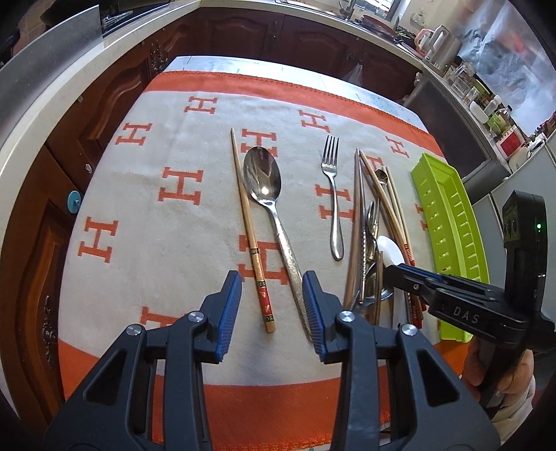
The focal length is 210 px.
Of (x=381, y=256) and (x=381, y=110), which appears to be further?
(x=381, y=110)

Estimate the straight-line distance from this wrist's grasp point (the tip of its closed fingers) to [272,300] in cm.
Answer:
6.1

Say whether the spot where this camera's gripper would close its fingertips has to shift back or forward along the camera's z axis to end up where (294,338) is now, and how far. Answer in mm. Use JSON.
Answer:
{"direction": "forward", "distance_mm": 36}

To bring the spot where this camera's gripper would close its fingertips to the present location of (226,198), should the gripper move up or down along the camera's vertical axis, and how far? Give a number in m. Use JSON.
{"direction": "up", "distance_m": 0.055}

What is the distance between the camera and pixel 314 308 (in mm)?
86

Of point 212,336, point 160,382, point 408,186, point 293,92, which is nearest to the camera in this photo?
point 212,336

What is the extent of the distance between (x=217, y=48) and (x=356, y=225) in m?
0.912

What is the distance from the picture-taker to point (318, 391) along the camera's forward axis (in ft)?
0.475

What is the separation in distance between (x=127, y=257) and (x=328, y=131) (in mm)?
308

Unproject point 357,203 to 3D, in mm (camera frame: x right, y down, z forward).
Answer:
(103, -18, 243)

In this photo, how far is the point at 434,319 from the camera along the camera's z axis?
198mm

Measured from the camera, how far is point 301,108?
31.0 cm

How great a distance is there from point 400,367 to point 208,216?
7.51 inches

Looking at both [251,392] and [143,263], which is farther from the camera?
[143,263]

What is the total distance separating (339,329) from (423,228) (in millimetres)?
272

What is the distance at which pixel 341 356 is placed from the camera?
2.56 inches

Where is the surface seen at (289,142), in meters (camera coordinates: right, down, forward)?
(0.023, -0.099, 0.268)

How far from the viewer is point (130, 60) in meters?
0.273

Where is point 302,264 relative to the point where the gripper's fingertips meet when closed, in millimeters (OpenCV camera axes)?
(29, 10, 69)

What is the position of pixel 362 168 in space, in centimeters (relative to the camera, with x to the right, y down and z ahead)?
(12.8, -7.0, 27.9)

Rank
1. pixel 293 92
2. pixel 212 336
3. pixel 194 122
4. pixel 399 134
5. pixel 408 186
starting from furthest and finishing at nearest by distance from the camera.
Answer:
pixel 399 134 > pixel 293 92 > pixel 408 186 > pixel 194 122 > pixel 212 336

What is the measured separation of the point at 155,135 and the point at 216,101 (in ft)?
0.351

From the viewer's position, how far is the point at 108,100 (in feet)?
0.861

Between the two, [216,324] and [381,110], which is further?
[381,110]

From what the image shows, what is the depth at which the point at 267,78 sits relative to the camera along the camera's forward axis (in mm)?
336

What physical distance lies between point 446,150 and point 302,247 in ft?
2.884

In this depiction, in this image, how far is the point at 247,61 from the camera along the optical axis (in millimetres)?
372
